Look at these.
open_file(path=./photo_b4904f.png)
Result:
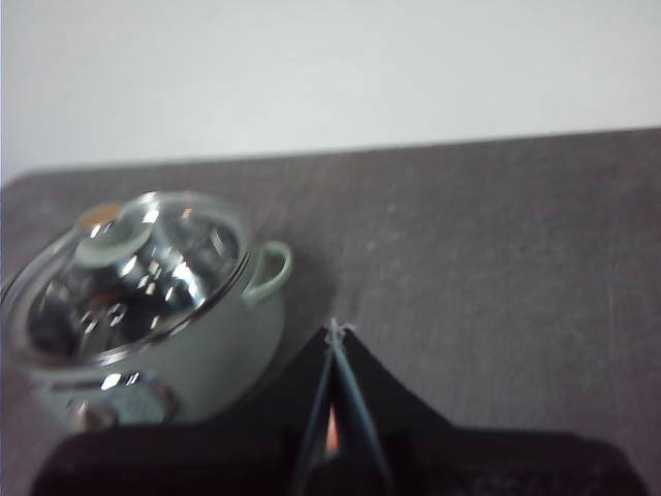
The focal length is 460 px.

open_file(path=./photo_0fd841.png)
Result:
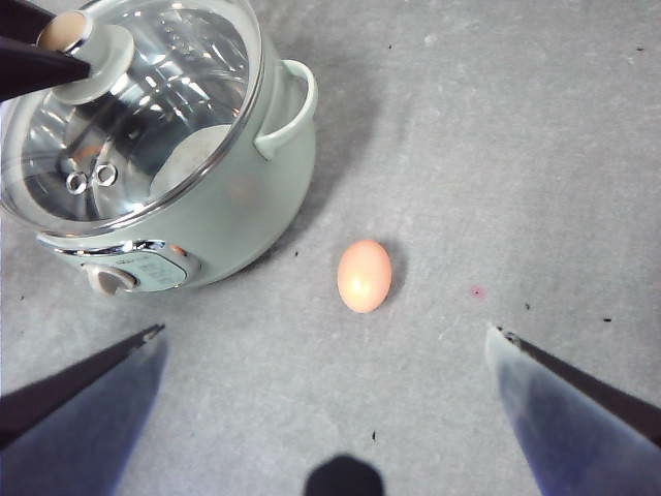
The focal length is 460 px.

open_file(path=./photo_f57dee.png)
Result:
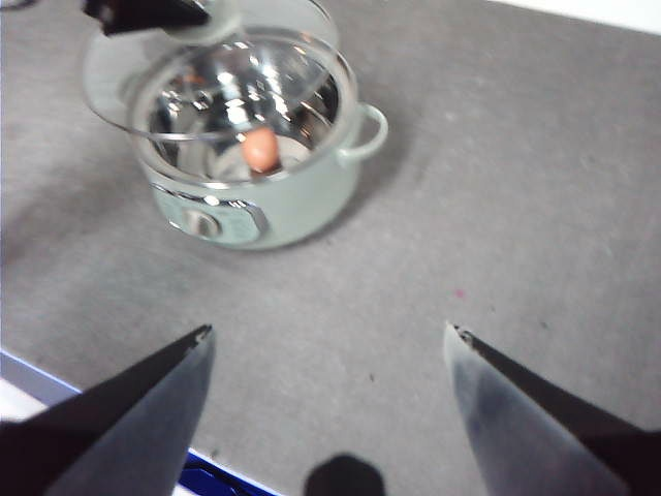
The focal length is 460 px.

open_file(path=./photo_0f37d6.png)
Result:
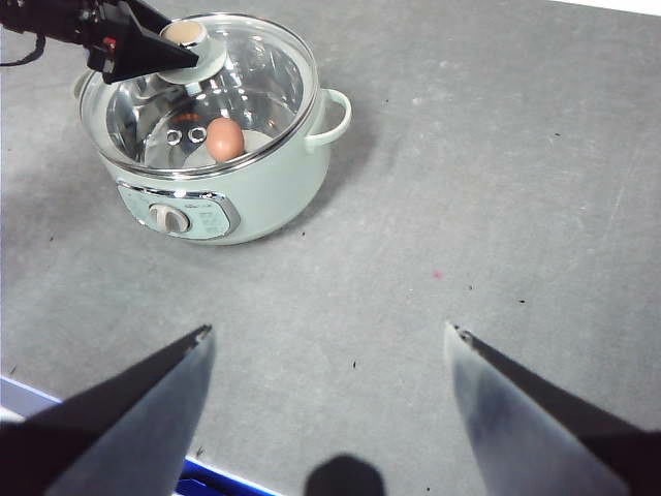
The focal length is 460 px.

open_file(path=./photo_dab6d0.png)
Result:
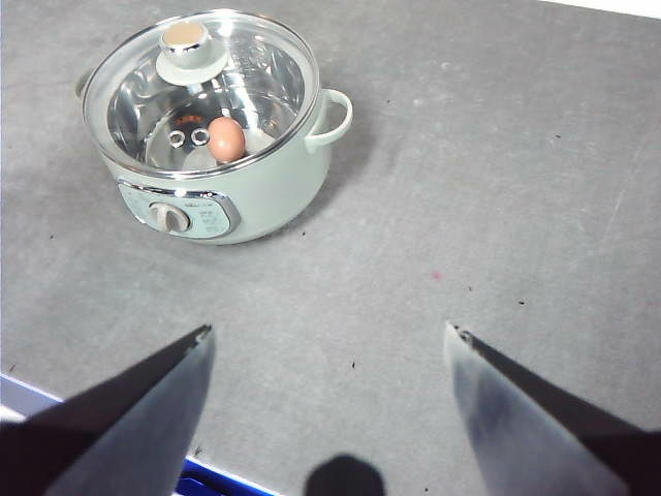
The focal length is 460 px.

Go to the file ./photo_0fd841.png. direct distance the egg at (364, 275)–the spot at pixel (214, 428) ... 0.174 meters
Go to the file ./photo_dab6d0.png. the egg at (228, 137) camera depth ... 0.506 meters
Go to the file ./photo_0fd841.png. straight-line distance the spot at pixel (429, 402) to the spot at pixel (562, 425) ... 0.252 meters
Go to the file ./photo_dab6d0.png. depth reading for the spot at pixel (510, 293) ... 0.485 meters
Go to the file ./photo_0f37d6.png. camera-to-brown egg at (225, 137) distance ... 0.506 meters
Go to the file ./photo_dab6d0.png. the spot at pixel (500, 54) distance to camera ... 0.668 meters
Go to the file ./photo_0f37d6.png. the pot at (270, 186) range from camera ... 0.455 meters
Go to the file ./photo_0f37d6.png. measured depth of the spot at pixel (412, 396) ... 0.439 meters
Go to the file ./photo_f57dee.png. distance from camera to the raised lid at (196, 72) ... 0.520 meters
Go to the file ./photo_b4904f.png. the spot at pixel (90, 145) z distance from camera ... 0.942 meters
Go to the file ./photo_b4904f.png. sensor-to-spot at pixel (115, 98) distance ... 0.857 meters
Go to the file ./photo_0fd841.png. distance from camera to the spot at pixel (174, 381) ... 0.401 meters
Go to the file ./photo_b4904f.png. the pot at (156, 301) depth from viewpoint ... 0.529 meters
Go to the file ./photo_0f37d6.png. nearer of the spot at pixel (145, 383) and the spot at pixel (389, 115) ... the spot at pixel (145, 383)
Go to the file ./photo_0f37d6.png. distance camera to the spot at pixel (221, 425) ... 0.435 meters
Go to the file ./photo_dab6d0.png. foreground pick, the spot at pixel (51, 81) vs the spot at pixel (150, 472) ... the spot at pixel (150, 472)
